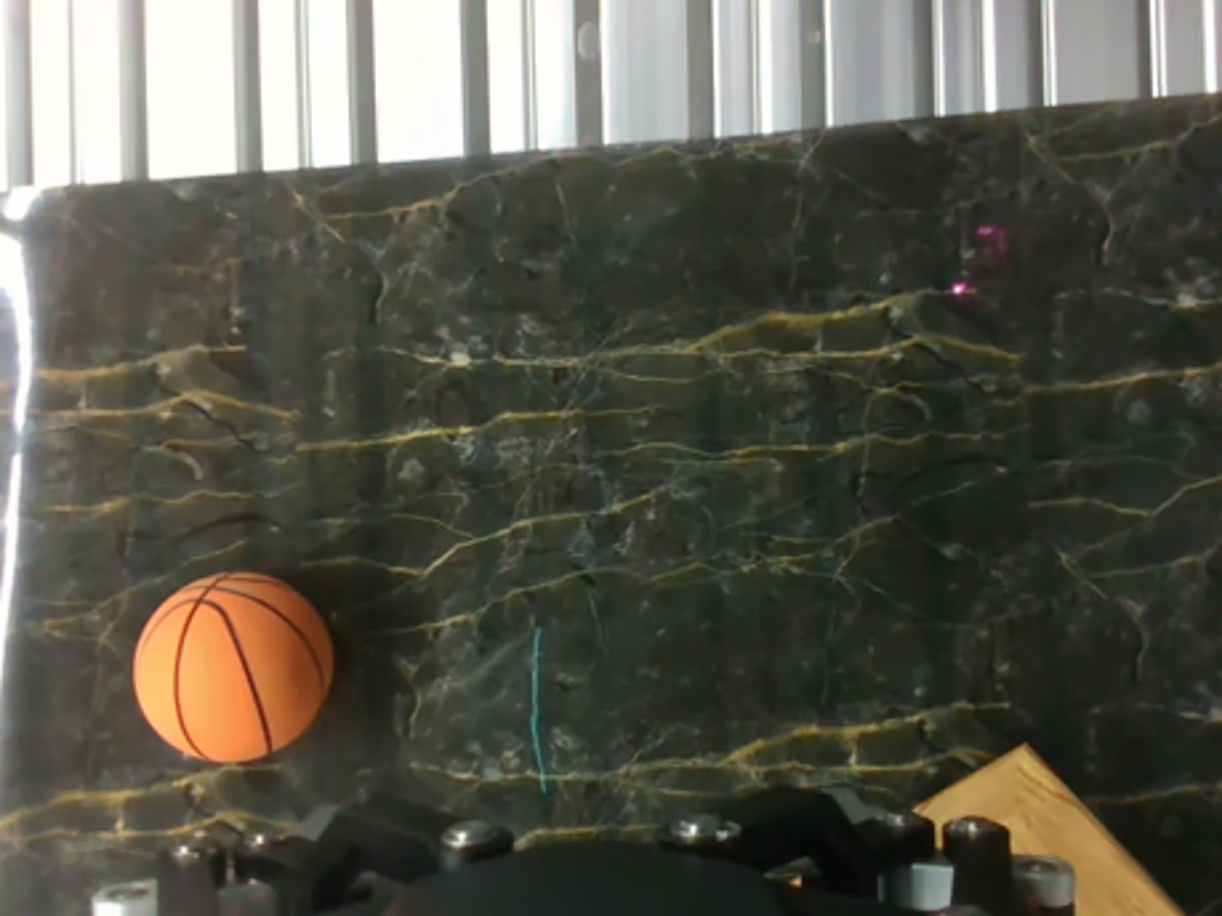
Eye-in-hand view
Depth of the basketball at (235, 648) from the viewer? The camera is 0.364 metres from the basketball at (235, 648).
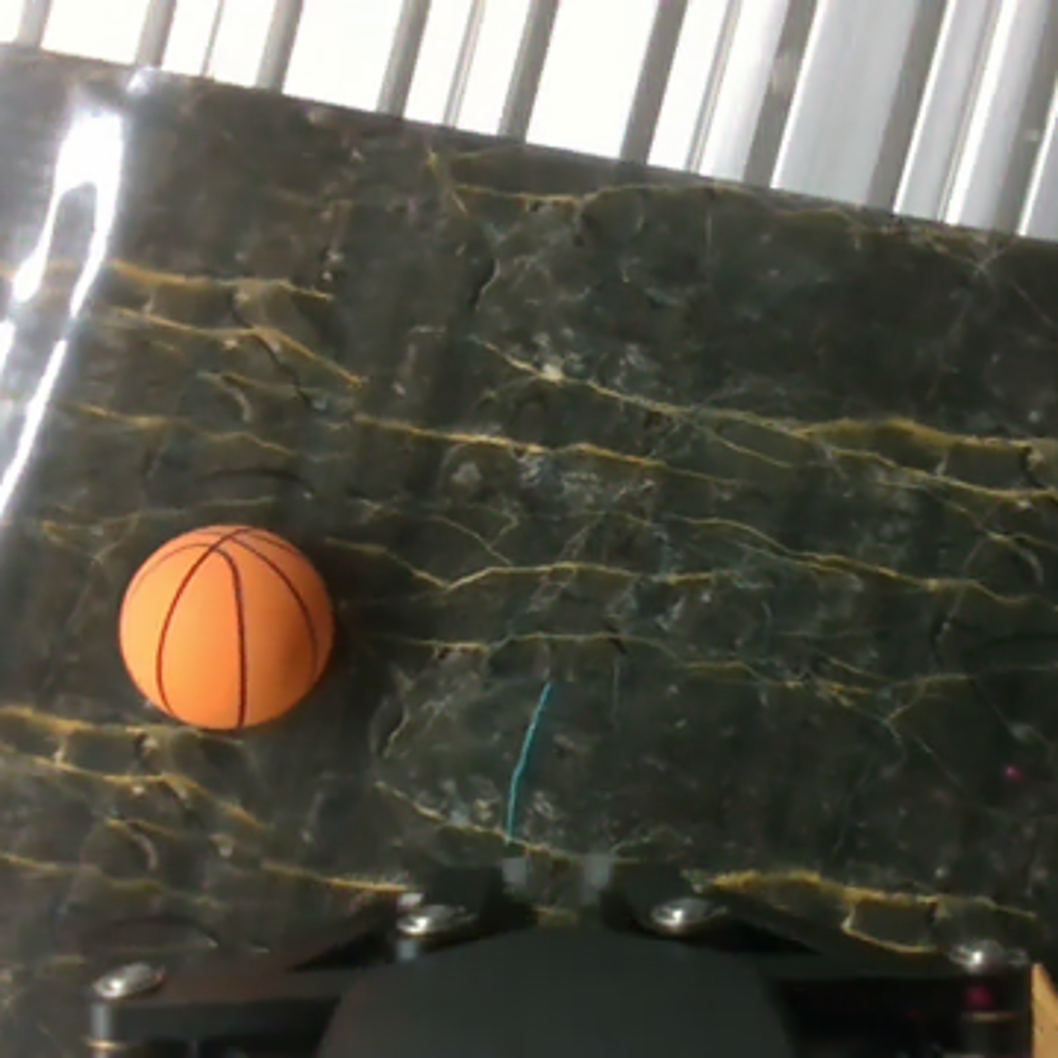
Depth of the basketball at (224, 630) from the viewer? The camera is 0.368 metres from the basketball at (224, 630).
